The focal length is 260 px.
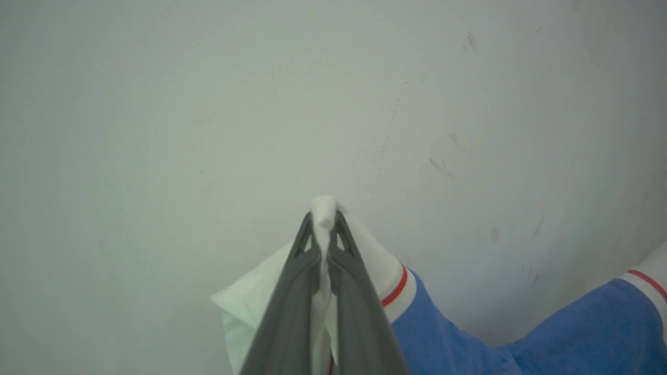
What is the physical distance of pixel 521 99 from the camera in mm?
213

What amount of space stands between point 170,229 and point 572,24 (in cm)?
43.3

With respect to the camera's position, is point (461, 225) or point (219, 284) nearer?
point (219, 284)

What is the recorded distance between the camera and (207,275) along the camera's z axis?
178 mm

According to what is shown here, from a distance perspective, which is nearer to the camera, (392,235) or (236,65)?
(236,65)

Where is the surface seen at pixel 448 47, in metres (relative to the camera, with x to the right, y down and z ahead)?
(0.083, -0.096, 0.182)

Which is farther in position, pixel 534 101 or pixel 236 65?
pixel 534 101

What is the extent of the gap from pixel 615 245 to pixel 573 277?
66 mm

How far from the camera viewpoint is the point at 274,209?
6.94 inches

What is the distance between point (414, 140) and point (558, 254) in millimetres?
214

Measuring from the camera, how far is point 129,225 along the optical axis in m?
0.157

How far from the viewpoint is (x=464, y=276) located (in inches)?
9.21

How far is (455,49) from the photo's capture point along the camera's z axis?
18.5 cm

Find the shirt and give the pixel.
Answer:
(453, 338)

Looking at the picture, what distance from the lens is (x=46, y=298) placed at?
0.157 meters

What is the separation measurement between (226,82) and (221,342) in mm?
189

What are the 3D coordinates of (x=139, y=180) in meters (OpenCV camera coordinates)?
(-0.114, -0.001, 0.152)

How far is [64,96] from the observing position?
13.1 cm
